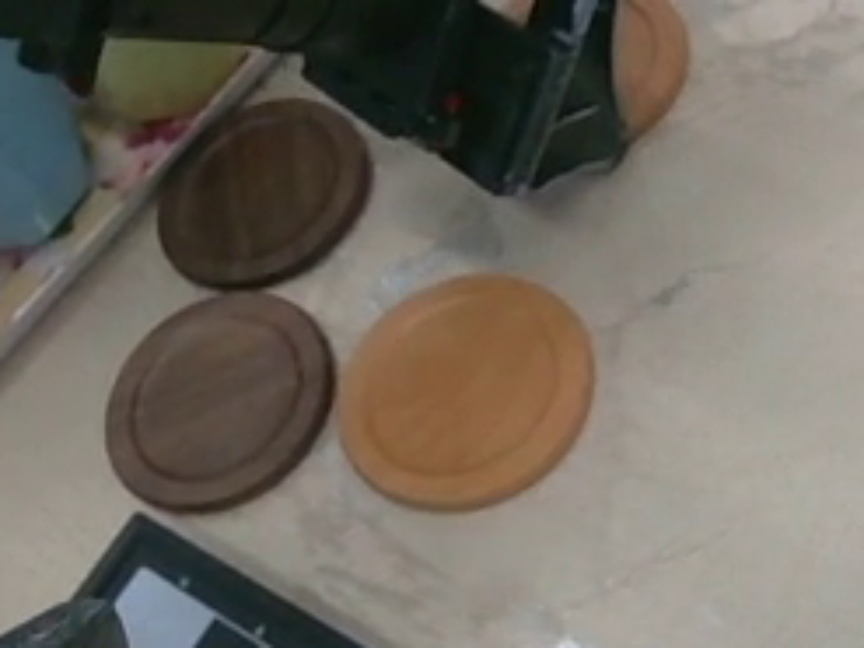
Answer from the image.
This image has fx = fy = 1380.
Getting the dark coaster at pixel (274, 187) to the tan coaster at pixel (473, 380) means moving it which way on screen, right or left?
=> Right
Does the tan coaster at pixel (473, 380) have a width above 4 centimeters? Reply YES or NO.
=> YES
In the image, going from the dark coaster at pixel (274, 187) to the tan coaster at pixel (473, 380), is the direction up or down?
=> Down
